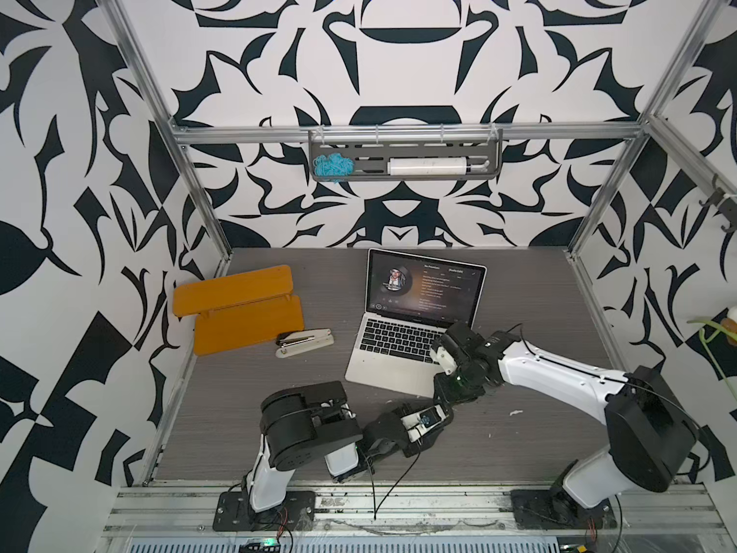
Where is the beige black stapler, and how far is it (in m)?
(290, 343), 0.977 m
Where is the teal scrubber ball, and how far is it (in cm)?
(334, 166), 92.0 cm
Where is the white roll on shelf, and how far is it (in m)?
(397, 166), 0.914 m
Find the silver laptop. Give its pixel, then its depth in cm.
(411, 300), 99.9 cm
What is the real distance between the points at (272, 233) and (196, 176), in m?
0.274
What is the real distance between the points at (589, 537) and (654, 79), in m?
1.012
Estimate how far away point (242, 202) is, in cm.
111.8
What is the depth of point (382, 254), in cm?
94.7
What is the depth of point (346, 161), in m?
0.923
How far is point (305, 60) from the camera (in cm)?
82.4
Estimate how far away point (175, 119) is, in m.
0.919
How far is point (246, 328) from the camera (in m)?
1.015
